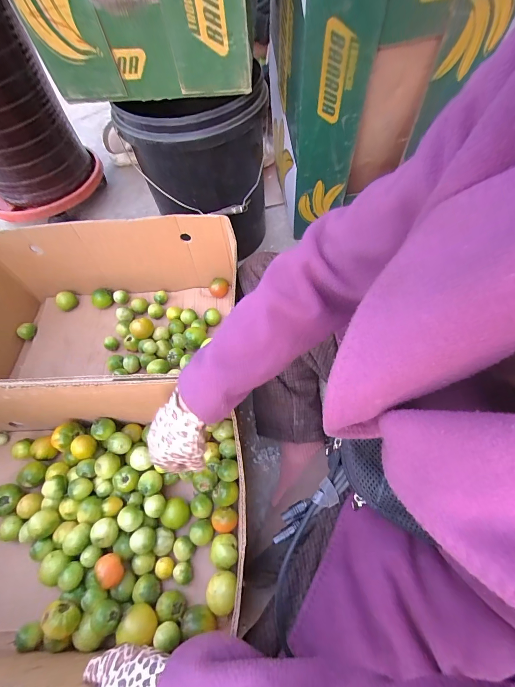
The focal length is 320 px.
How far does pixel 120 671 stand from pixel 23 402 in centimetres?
39.2

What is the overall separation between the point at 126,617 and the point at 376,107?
3.129 ft

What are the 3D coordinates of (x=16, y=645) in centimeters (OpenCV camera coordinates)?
(-33.6, 42.1, 43.9)

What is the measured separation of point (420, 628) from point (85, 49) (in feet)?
2.88

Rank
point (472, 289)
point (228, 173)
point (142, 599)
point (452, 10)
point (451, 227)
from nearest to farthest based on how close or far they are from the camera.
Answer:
point (472, 289), point (451, 227), point (142, 599), point (452, 10), point (228, 173)

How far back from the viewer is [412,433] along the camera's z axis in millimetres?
171

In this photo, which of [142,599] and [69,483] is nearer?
[142,599]

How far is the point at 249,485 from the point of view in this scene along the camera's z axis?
1.820 feet

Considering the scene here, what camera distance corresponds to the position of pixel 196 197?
37.68 inches

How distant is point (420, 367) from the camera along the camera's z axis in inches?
6.58

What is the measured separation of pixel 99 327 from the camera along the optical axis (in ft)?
2.40

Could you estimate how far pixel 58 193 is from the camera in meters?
0.95

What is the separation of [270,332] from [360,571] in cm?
28.2

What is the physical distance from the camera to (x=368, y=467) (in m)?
0.30

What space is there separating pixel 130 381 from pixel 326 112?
59.2 cm

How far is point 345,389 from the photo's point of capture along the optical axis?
199mm

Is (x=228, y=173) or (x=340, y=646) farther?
(x=228, y=173)

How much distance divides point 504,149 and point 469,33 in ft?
1.96

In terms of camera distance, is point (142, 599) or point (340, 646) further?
point (142, 599)

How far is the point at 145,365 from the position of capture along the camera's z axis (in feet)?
2.21

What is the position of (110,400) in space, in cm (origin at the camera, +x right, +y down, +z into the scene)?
(-23.2, 9.1, 49.9)

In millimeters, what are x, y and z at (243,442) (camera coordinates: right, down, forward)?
(-26, 189, 600)

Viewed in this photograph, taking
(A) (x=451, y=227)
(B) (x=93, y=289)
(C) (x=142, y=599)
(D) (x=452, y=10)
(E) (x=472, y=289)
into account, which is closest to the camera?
(E) (x=472, y=289)
